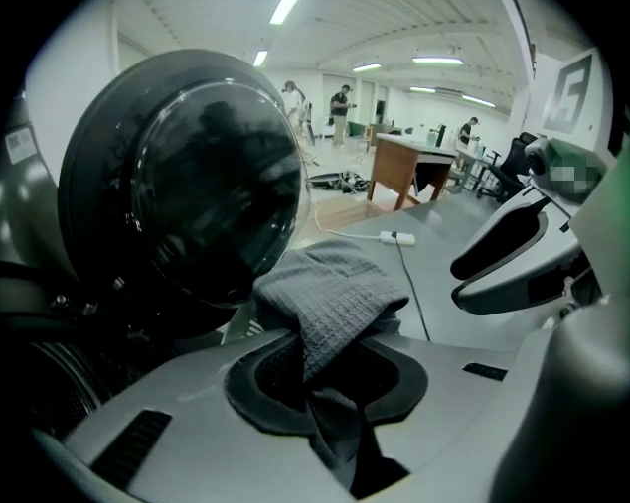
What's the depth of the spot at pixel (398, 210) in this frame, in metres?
0.997 metres

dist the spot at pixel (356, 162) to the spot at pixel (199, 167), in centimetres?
323.2 centimetres

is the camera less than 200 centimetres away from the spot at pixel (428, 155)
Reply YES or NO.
YES

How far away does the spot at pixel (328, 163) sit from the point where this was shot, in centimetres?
267.2 centimetres

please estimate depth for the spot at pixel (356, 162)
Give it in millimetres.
2702 millimetres

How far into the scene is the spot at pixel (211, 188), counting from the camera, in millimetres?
158 millimetres

